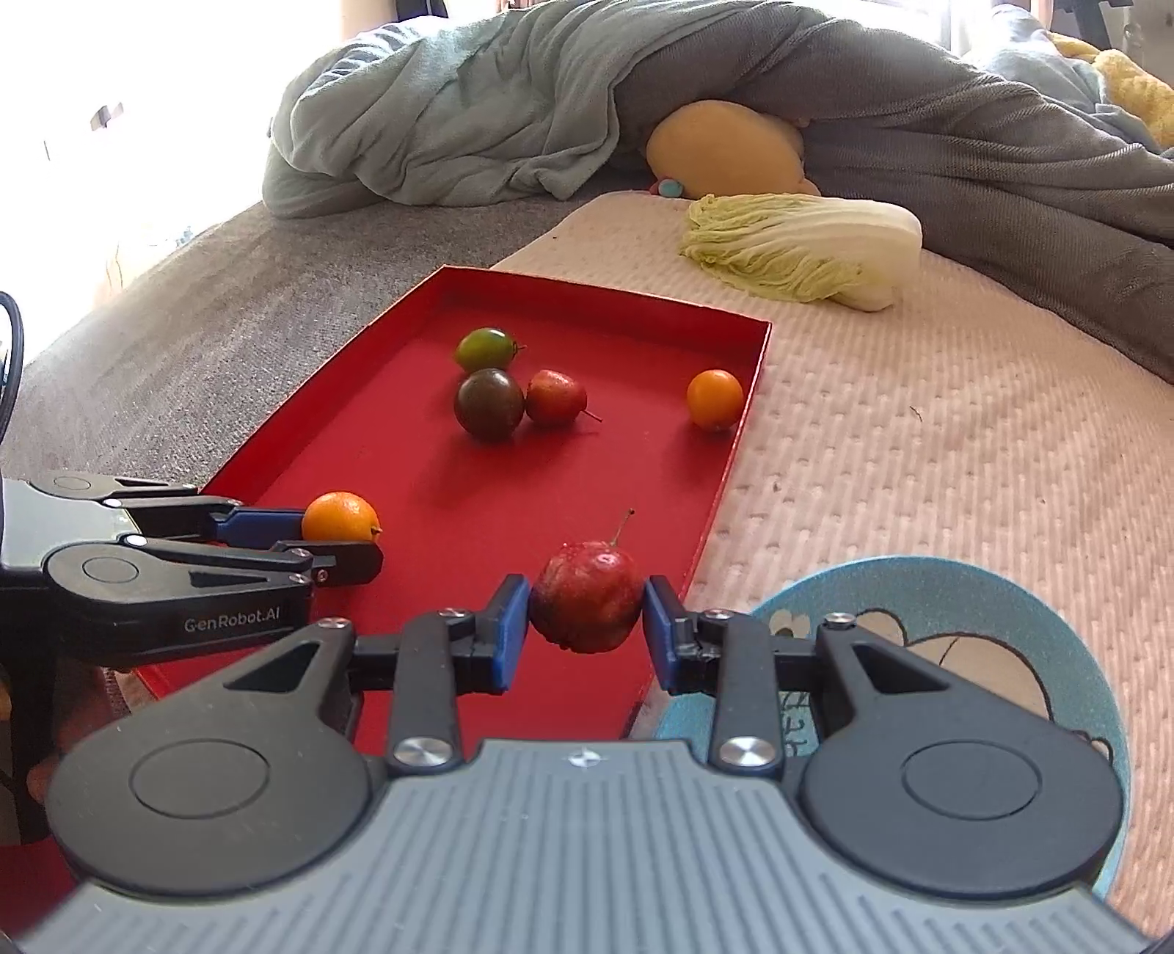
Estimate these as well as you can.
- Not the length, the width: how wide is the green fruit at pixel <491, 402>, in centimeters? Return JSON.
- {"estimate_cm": 3.6}
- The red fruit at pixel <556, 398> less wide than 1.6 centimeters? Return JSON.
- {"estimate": false}
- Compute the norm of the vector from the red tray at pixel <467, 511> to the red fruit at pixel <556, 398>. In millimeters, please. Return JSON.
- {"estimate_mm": 75}
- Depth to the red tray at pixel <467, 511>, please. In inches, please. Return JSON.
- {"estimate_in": 10.5}
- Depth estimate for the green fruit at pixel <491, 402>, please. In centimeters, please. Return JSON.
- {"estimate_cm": 28.1}
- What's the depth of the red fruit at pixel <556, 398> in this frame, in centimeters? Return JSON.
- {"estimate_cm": 28.8}
